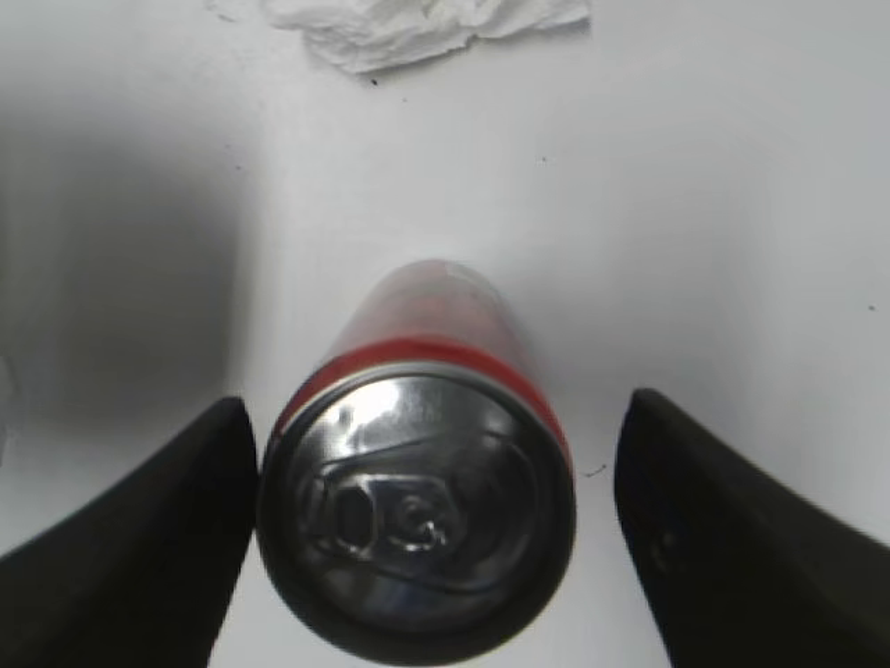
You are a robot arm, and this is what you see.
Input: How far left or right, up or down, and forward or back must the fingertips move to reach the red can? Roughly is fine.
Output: left by 0.00 m / down by 0.01 m / back by 0.01 m
